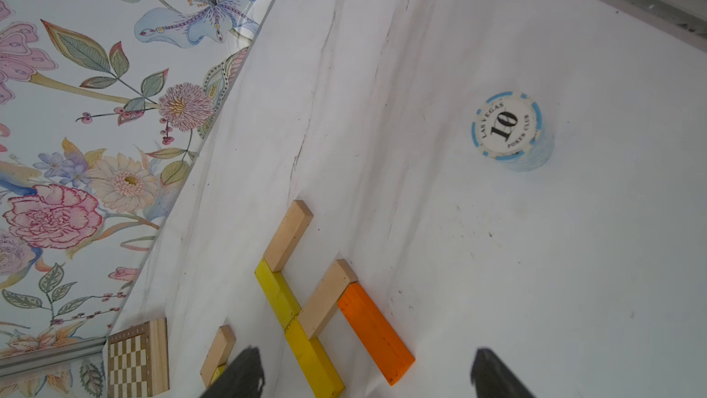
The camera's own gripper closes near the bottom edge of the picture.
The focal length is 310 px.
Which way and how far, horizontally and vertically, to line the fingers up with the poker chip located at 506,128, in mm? right by 85; up by 38
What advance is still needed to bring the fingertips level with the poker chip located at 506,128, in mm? 122
